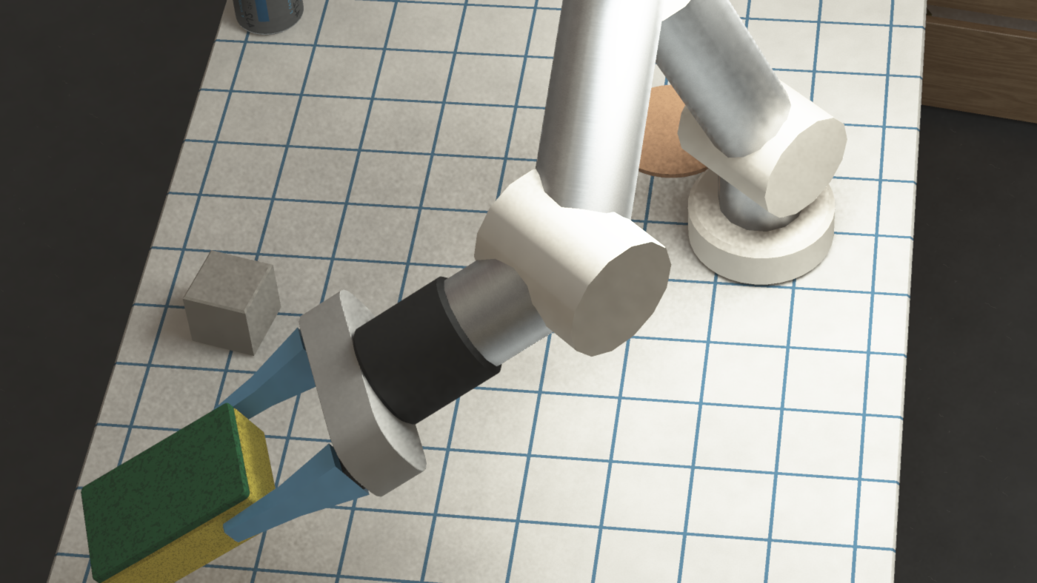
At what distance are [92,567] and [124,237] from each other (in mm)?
1376

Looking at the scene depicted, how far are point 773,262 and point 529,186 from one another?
1.130ft

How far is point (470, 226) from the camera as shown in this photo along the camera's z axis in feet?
6.321

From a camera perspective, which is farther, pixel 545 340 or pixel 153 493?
pixel 545 340

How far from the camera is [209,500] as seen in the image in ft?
5.214

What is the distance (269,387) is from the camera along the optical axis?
64.33 inches

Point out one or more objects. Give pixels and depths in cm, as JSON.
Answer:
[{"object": "block", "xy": [232, 302], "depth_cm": 182.8}]

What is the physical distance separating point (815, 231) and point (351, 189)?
34.4 centimetres

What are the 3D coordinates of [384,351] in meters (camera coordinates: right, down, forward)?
(-0.078, 0.035, 1.561)

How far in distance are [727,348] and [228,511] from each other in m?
0.411

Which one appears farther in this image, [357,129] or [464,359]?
[357,129]

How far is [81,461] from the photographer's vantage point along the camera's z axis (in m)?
2.751

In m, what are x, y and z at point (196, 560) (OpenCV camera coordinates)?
(-0.193, 0.161, 1.612)

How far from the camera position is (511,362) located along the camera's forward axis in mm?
1839

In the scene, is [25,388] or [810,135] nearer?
[810,135]

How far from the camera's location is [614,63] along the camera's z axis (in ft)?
5.096

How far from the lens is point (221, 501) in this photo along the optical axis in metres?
1.584

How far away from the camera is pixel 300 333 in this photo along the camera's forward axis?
1.629m
